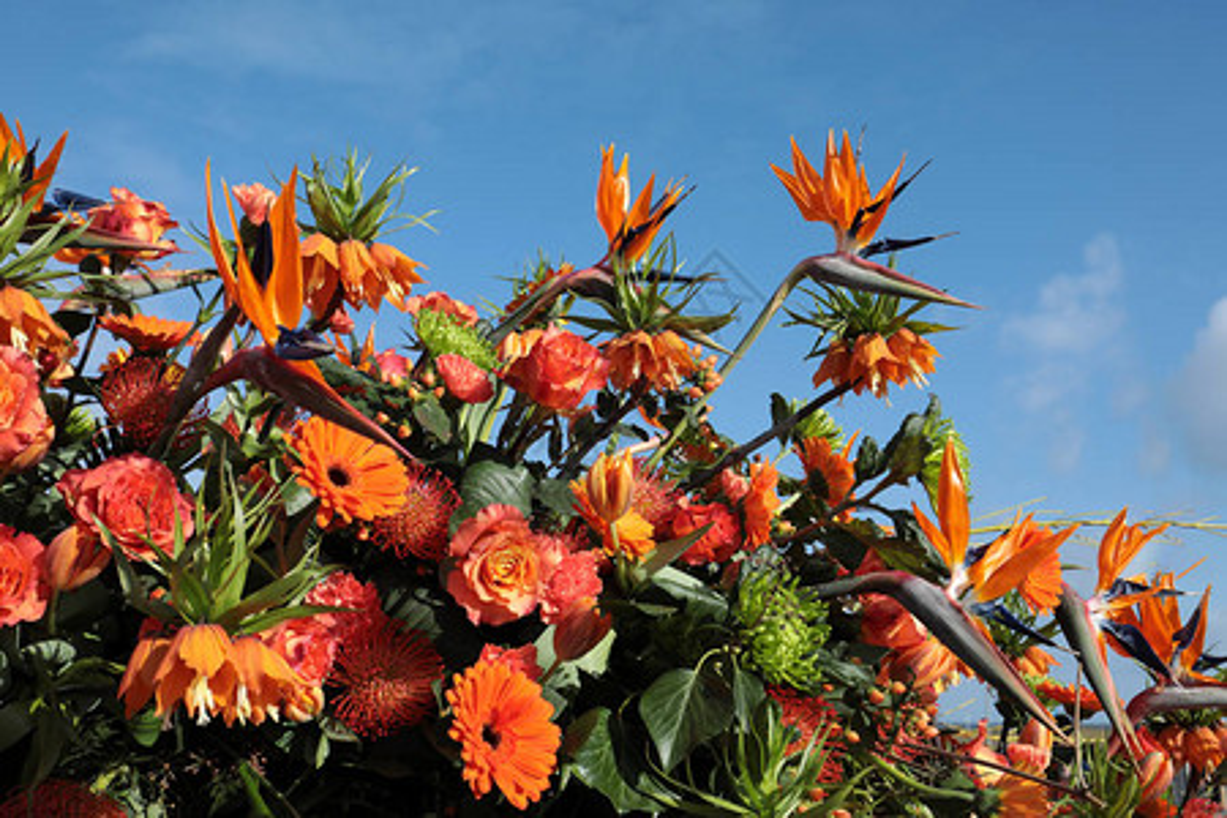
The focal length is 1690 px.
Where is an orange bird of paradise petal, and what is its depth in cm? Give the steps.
Location: (950, 513)
Endpoints: (950, 440), (952, 582)
Span in pixels = sqrt((952 - 950)^2 + (582 - 440)^2) = 142 px
Real span ≈ 9.4 cm
Depth = focal length * real span / span in pixels = 1690 * 9.4 / 142 = 111.9 cm
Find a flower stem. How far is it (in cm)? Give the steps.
Location: (732, 361)
Endpoints: (647, 470), (803, 265)
Span in pixels = sqrt((803 - 647)^2 + (470 - 265)^2) = 258 px
Real span ≈ 18.5 cm
Depth = focal length * real span / span in pixels = 1690 * 18.5 / 258 = 121.2 cm
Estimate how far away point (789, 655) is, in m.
1.06
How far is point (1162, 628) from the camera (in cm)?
136.6
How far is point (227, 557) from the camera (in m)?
0.92
